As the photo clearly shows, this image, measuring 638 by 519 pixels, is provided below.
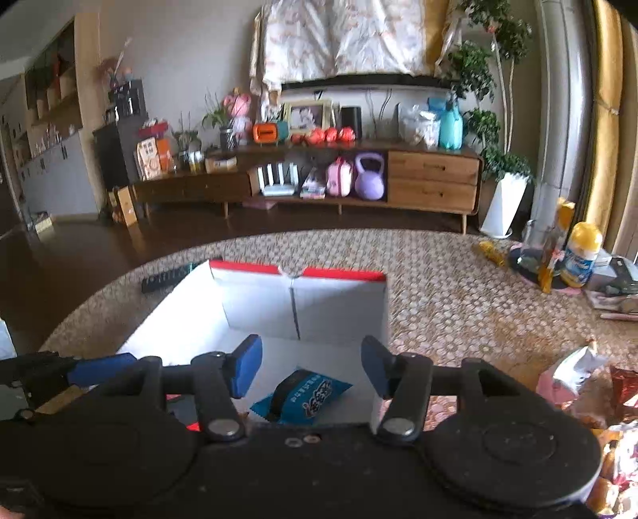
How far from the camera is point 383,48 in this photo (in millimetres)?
1250

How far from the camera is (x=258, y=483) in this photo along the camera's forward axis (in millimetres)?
42

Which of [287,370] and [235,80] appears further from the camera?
[235,80]

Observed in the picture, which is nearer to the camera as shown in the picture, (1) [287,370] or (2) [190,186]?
(1) [287,370]

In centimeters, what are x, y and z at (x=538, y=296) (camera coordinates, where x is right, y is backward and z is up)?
(36.3, -37.9, -4.0)

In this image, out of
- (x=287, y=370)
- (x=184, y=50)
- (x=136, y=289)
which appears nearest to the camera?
(x=287, y=370)

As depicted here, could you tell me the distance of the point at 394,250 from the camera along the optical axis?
0.529m

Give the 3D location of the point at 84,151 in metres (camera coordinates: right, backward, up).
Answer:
(-2.176, -2.014, 1.147)

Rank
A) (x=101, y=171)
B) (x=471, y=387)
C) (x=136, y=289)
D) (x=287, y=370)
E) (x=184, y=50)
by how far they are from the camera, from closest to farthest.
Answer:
(x=471, y=387) < (x=287, y=370) < (x=136, y=289) < (x=184, y=50) < (x=101, y=171)

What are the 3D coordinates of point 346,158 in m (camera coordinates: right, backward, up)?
(0.187, -1.618, 0.654)

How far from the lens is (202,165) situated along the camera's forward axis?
1891 millimetres

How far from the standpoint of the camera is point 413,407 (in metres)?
0.063

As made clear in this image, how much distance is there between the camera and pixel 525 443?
42 millimetres

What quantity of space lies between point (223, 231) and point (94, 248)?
1.169m

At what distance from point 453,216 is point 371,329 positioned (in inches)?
61.18

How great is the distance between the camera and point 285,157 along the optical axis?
1.765m

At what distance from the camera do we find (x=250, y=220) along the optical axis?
1.881m

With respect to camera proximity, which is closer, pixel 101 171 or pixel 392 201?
pixel 392 201

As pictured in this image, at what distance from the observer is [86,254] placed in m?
1.824

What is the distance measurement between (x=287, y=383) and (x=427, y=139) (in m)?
1.462

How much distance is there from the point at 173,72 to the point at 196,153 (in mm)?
778

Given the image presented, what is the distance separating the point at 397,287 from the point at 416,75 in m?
1.498

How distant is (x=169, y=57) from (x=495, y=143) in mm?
2379
